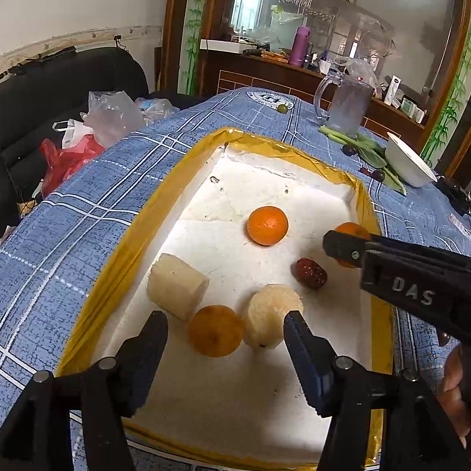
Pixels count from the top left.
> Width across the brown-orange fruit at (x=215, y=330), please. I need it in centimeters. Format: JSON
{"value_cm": 3.4}
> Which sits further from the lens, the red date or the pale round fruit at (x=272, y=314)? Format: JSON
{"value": "red date"}
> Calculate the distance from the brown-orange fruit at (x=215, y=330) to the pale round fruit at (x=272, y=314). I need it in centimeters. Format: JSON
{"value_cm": 3.6}
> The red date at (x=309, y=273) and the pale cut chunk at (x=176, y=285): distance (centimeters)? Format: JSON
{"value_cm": 10.2}
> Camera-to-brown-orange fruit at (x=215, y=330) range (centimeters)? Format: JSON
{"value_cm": 13.0}
